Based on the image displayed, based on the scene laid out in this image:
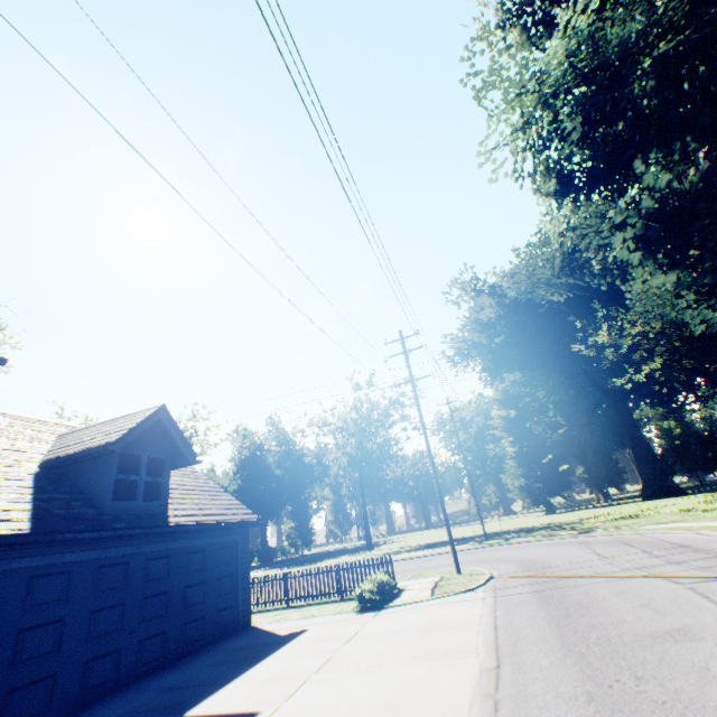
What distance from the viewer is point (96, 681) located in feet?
26.1

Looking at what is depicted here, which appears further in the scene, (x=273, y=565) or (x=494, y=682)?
(x=273, y=565)

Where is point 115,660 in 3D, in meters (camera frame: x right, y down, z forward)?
(-5.71, 7.11, 8.44)

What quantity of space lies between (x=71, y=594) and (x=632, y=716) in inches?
407

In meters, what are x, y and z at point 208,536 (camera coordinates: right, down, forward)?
(-5.08, 6.03, 12.18)

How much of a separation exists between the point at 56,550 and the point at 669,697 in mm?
10987

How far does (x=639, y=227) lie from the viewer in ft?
55.2

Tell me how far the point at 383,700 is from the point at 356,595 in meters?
7.54

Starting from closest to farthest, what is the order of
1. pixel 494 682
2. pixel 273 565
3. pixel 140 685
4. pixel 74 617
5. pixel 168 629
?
pixel 494 682 < pixel 74 617 < pixel 140 685 < pixel 168 629 < pixel 273 565

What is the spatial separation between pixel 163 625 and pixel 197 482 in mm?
5840

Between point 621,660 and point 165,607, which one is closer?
point 621,660

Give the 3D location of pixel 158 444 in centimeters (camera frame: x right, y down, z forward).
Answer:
(-642, 275, 1152)

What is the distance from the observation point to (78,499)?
368 inches

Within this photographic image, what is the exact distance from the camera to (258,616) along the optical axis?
14.2 m

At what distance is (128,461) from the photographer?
34.6ft

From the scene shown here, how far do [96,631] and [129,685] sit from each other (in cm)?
166

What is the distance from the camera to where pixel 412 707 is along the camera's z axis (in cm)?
508

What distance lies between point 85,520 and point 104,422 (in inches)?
159

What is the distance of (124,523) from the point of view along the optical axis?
9.34 m

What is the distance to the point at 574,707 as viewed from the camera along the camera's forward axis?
4.46 metres

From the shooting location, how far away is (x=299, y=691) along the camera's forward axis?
21.1ft

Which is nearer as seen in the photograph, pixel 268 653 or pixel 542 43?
pixel 268 653

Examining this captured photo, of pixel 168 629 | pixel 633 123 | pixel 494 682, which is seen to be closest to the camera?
pixel 494 682
